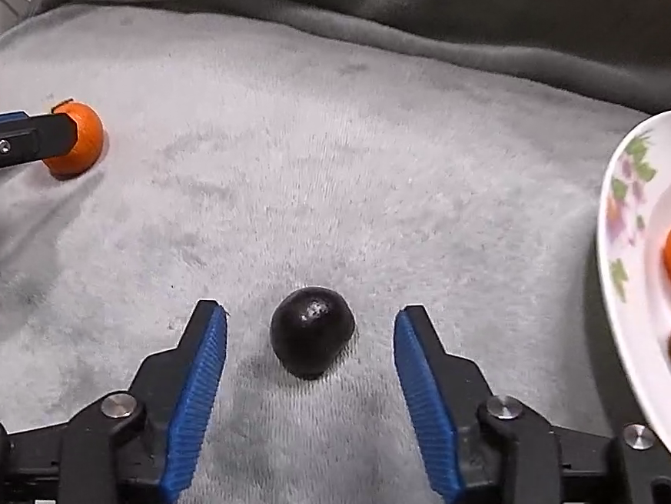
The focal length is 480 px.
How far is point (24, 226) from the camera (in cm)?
19.9
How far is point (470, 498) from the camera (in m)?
0.061
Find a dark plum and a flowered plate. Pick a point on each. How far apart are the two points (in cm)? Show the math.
Dark plum: pixel (312, 330), depth ≈ 13.2 cm
Flowered plate: pixel (641, 203), depth ≈ 13.9 cm
Difference across the image ≈ 12.4 cm
Depth difference = 13.9 - 13.2 = 0.7 cm
Distance = sqrt(difference across the image^2 + depth difference^2) = sqrt(12.4^2 + 0.7^2) = 12.4 cm
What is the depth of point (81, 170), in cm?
21.7
